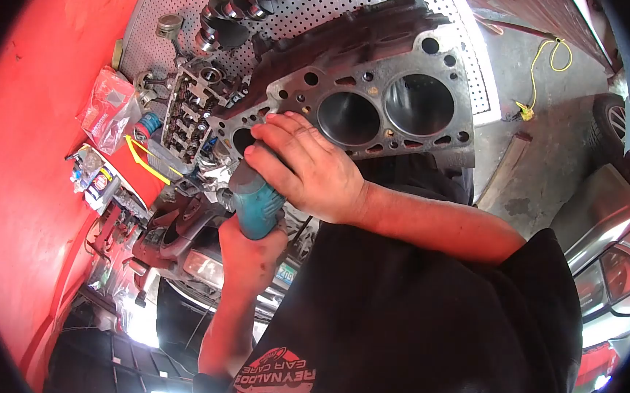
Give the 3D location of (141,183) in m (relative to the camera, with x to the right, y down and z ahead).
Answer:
(-0.849, -0.060, 0.850)

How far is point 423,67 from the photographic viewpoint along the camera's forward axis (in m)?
0.162

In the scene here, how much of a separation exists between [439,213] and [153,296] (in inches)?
124.07

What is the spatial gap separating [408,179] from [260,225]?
0.302 m

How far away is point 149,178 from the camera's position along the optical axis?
0.900 metres

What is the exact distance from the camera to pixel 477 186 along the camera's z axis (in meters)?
1.249

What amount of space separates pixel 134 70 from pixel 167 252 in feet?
5.675

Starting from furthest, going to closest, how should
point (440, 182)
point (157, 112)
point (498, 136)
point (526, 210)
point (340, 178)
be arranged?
point (526, 210) > point (498, 136) > point (157, 112) > point (440, 182) > point (340, 178)

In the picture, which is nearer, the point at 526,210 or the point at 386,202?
the point at 386,202

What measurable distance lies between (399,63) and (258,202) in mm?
186

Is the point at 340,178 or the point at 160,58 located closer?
the point at 340,178

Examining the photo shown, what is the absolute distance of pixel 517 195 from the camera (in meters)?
1.126

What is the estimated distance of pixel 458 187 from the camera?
0.376 m

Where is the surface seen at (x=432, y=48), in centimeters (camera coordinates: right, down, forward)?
(10.1, -12.9, 14.3)

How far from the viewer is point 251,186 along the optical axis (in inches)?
7.47

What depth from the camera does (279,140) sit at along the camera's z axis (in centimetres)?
20.5

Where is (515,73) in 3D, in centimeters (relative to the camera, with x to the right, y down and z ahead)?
(94.4, -58.3, 60.8)

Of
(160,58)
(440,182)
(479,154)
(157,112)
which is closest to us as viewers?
(440,182)

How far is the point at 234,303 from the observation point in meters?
0.224

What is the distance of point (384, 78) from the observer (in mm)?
186

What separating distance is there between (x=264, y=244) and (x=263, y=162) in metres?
0.088

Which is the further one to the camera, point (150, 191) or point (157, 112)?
point (150, 191)

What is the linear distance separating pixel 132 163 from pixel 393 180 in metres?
1.044
